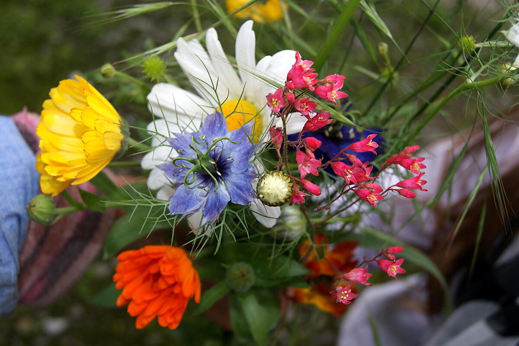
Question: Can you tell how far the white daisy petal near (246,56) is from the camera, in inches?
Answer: 9.8 in.

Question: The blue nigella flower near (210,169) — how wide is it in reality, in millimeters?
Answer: 38 mm.

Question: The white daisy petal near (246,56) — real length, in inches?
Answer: 1.2 in.

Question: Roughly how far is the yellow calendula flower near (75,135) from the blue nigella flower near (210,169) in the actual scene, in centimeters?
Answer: 6.4 cm.

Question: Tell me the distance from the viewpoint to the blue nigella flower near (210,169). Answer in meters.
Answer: 0.243 m.

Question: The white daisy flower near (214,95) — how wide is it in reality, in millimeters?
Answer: 75 mm.

